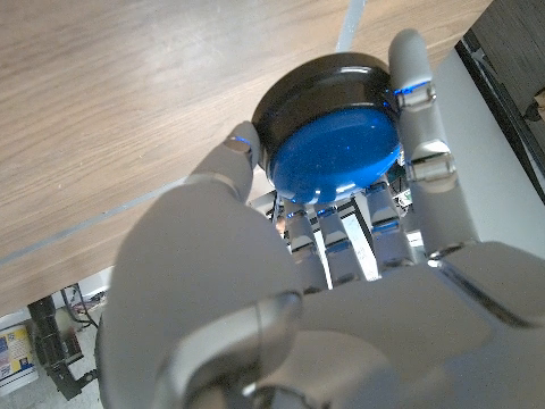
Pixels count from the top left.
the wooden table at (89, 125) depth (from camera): 22.0 cm.
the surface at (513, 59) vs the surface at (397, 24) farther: The surface at (513, 59).
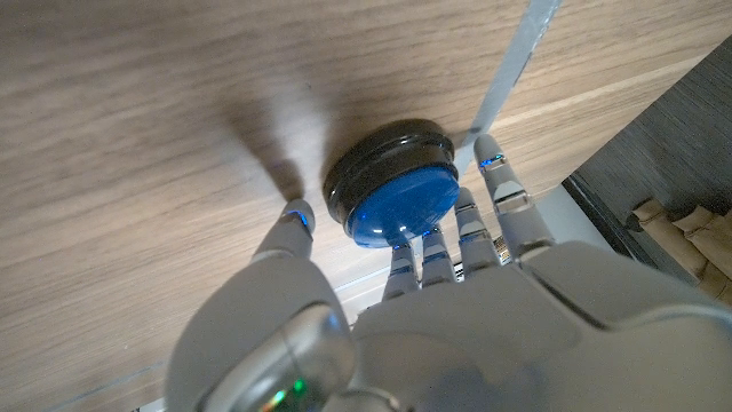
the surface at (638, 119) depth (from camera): 119.2 cm.
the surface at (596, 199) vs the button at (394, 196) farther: The surface at (596, 199).
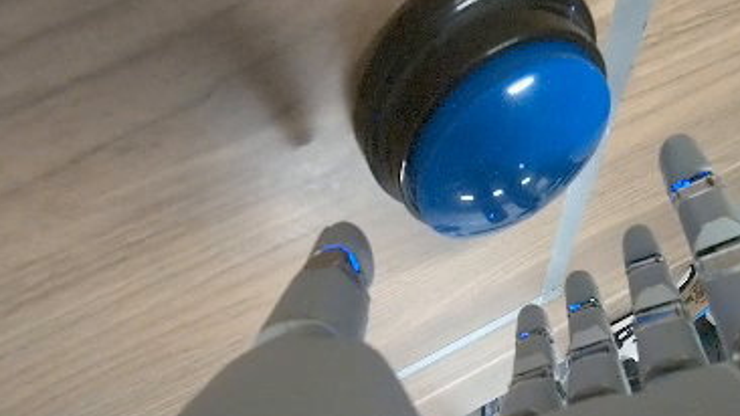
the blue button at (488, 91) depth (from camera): 12.5 cm.
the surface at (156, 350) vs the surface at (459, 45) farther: The surface at (156, 350).
